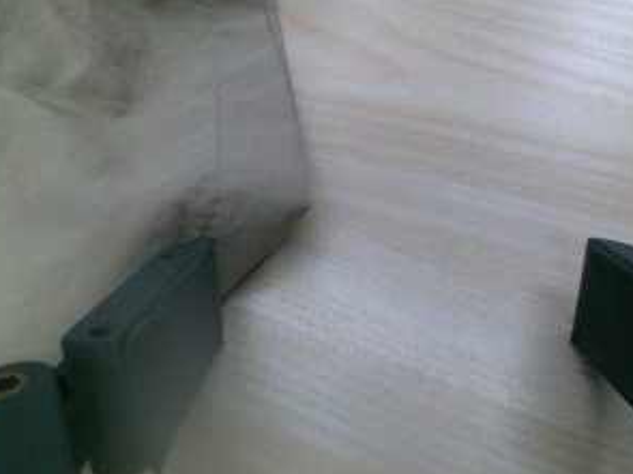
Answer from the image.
Please report the distance between the lens and the stitched hem seen at [258, 196].
0.107 m

How far is the surface at [428, 380] away from the surface at [569, 144]?
0.078 m

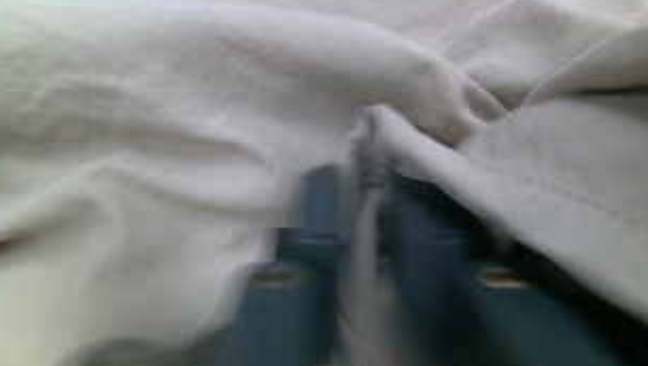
Please report the distance between the lens and the cloth seen at [194, 58].
0.112 m

How far is the cloth seen at [194, 58] away from the surface at [602, 13]?
0.102 m

